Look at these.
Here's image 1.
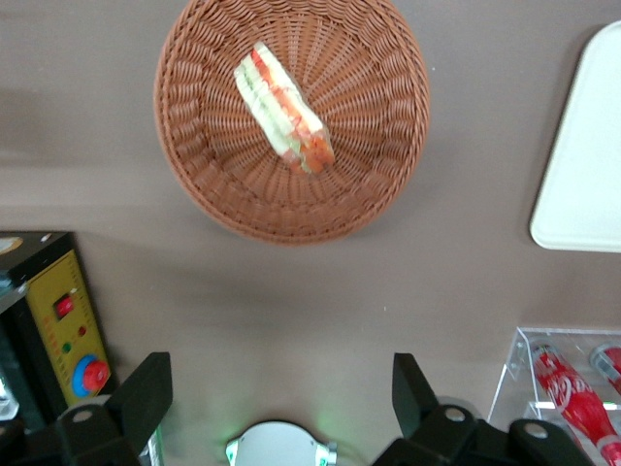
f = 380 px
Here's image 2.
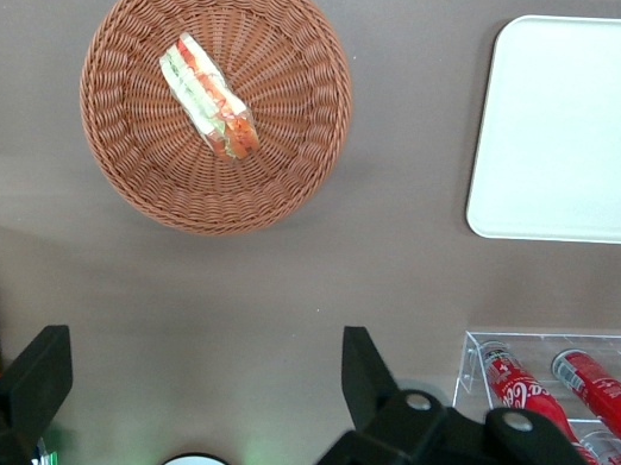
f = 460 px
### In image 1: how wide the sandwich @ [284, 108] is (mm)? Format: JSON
{"estimate_mm": 47}

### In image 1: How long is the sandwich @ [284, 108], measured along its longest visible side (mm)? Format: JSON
{"estimate_mm": 143}

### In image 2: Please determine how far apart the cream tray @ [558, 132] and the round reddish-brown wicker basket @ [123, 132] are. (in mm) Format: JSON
{"estimate_mm": 516}

